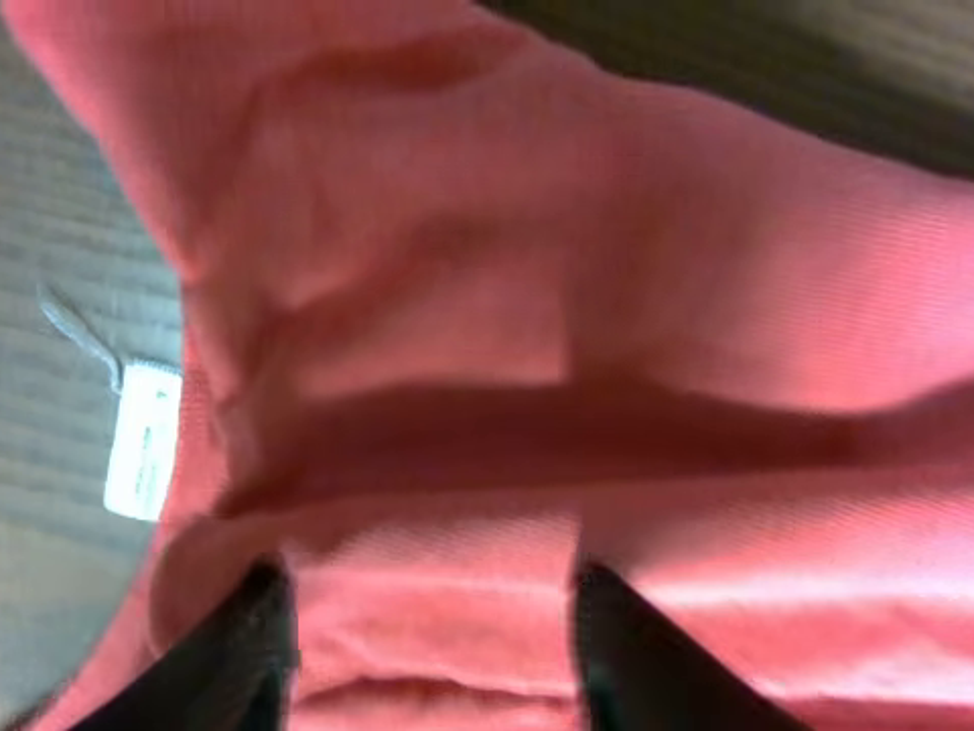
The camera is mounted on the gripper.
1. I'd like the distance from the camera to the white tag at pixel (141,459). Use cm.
12.1 centimeters
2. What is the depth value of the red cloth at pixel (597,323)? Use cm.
10.2 centimeters
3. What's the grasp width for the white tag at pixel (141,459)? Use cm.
1.1 centimeters
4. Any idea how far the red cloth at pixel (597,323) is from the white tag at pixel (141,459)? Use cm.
8.5 centimeters
